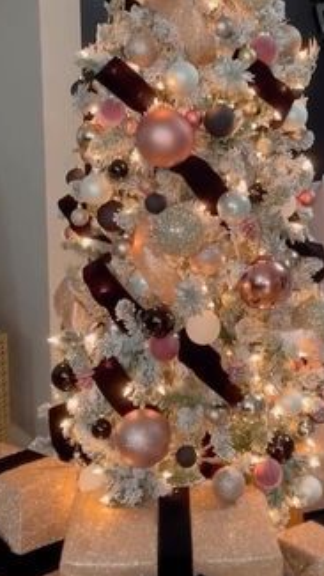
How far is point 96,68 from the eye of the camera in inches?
83.3

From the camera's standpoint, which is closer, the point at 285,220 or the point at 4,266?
the point at 285,220

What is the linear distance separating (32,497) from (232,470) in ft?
1.44

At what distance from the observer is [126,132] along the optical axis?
210cm

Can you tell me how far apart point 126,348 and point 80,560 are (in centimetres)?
45

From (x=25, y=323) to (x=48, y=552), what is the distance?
1.02 m

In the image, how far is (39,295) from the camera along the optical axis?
2921 millimetres

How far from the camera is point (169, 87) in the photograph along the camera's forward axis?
6.59 ft

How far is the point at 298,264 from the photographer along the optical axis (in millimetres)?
2286

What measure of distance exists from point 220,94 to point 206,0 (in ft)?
0.66

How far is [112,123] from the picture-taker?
2085mm

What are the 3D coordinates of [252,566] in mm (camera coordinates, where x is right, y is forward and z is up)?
(177, 1903, -540)

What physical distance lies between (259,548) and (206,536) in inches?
4.4

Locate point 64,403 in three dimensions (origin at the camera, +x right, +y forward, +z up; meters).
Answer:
(-0.23, 2.34, -0.27)

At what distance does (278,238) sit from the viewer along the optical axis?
87.2 inches

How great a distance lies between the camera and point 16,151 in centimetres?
297

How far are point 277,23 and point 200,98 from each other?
29cm

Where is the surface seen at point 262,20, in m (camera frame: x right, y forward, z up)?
(0.23, 2.11, 0.60)

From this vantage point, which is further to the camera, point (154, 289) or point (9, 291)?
point (9, 291)

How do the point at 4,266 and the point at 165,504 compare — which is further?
the point at 4,266

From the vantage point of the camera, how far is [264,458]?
2.17 metres
